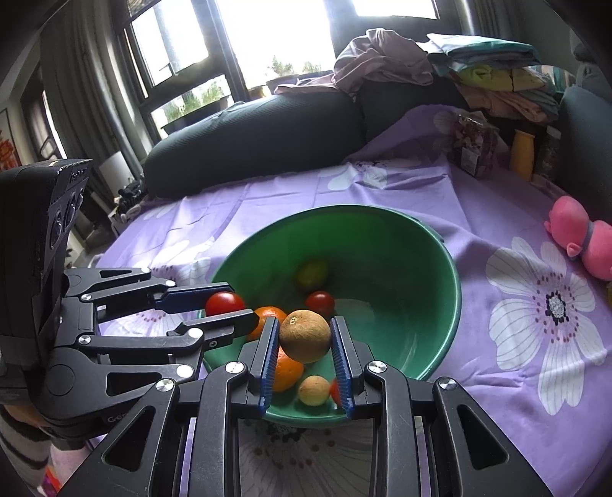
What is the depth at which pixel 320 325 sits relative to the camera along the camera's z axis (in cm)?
11.0

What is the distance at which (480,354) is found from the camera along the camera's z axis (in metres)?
0.16

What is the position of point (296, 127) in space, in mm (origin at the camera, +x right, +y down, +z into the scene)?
(-21, -336, 518)

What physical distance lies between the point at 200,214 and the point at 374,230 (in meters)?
0.42

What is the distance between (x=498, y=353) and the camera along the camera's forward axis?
15.3cm

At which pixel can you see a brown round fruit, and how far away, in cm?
[305,335], 10.6 cm

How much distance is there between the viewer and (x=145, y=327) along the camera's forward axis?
28.4 cm

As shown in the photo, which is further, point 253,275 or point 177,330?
point 253,275

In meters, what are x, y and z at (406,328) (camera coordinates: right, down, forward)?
(0.091, 0.060, 0.192)

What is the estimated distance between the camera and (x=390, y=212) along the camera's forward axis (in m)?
0.20

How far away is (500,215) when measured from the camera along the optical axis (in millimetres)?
281

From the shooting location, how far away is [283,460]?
0.443 ft

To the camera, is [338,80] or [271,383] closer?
[271,383]

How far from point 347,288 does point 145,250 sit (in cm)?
45.4

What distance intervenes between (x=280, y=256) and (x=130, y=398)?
21.1 cm

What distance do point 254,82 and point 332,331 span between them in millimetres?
1416

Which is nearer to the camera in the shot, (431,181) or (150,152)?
(431,181)

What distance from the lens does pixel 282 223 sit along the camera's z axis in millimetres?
245
